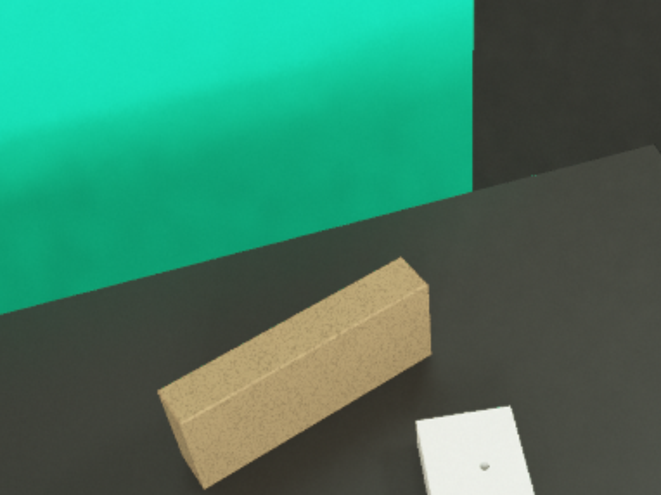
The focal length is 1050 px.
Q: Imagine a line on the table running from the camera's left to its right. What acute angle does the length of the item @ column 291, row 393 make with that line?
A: approximately 32°
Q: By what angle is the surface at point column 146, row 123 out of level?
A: approximately 90°
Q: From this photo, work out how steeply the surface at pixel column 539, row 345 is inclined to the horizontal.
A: approximately 0°
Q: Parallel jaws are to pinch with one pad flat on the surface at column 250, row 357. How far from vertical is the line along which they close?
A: approximately 0°
